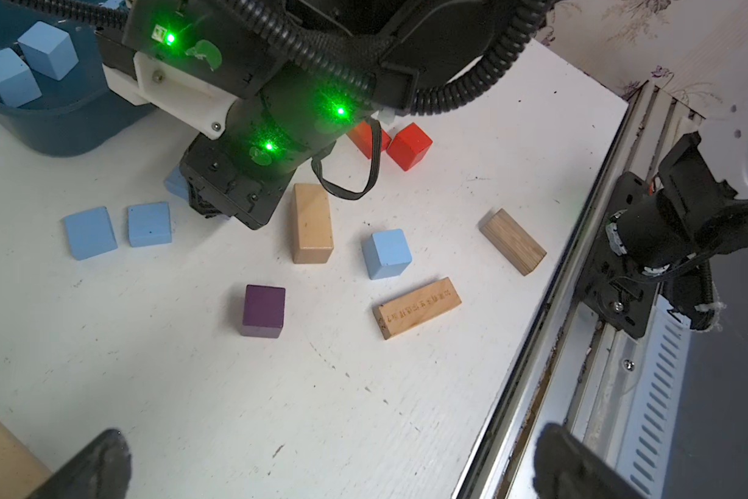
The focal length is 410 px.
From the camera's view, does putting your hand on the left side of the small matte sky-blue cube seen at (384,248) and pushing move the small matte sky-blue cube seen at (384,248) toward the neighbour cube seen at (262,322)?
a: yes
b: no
b
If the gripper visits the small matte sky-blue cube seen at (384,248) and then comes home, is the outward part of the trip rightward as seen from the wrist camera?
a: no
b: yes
b
